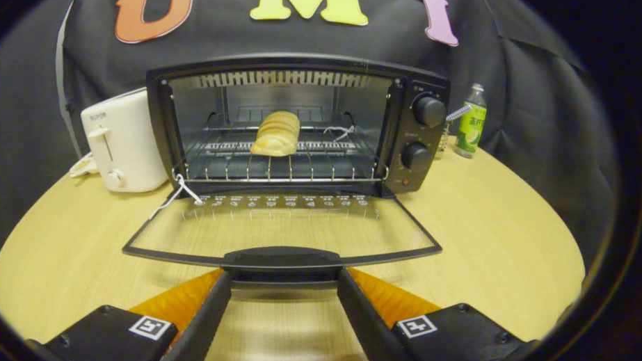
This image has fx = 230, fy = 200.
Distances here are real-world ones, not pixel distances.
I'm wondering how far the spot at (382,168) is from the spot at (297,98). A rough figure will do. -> 253 mm or so.
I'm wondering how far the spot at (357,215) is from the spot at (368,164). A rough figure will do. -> 75 mm or so.
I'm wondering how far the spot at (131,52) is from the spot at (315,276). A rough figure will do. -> 767 mm or so.
